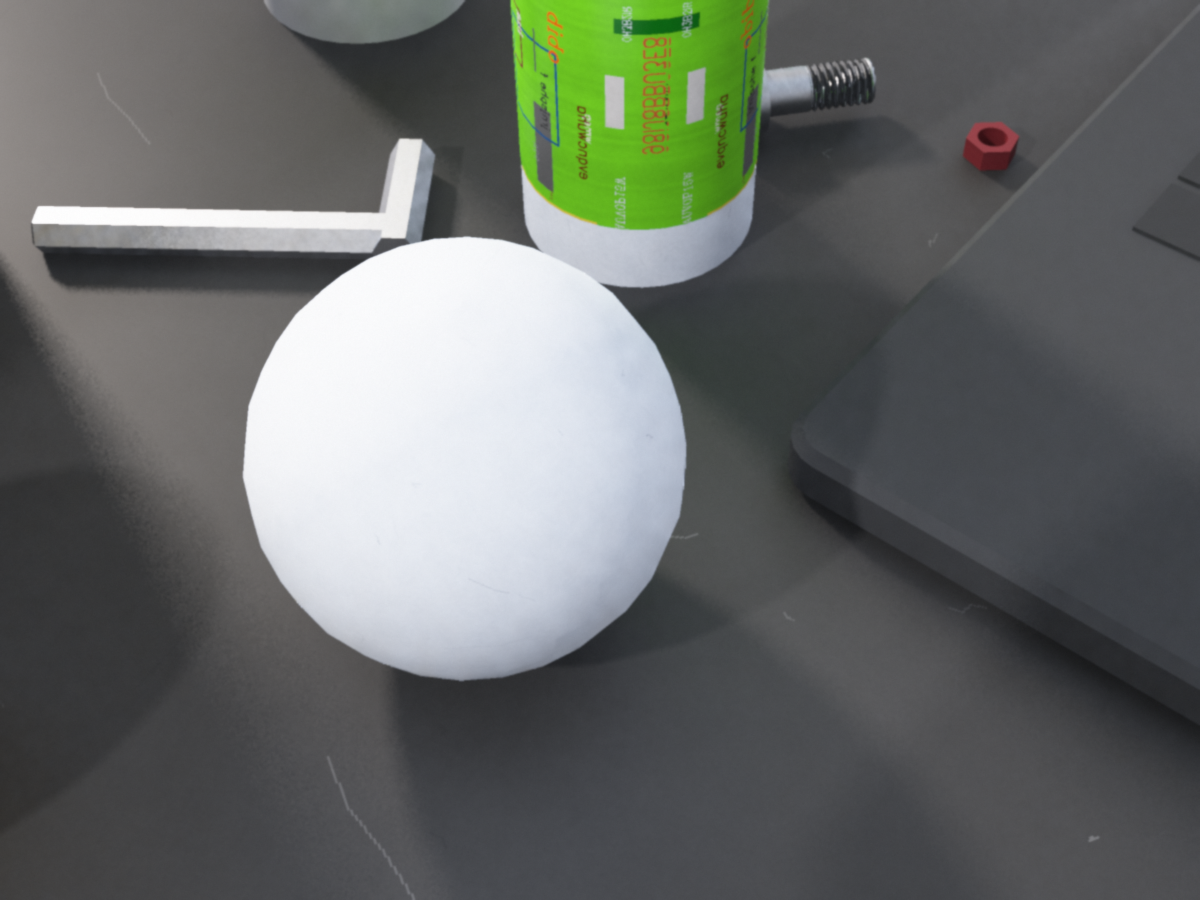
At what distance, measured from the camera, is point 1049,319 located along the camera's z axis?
0.301 metres

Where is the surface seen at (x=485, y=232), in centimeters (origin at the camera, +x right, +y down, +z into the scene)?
(-2.3, -4.4, 33.6)

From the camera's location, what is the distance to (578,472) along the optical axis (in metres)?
0.225

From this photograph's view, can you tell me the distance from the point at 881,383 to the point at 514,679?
83 mm

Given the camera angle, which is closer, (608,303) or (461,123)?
(608,303)

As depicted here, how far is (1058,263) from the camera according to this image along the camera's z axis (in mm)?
311

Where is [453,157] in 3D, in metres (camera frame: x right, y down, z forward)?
(-0.031, -0.062, 0.352)

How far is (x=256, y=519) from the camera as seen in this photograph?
0.241 metres

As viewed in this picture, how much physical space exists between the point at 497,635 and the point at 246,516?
7.6 cm

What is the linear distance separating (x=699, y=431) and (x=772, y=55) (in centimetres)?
11.4

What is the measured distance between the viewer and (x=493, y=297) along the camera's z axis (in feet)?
0.753

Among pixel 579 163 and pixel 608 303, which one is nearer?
pixel 608 303

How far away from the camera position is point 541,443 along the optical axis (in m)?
0.222

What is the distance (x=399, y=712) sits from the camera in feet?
0.864

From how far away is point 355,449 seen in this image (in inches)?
8.76

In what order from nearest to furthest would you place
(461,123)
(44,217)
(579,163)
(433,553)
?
(433,553)
(579,163)
(44,217)
(461,123)

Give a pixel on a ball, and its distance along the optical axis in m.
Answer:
(464, 458), 0.220 m

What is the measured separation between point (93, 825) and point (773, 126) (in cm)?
20.0
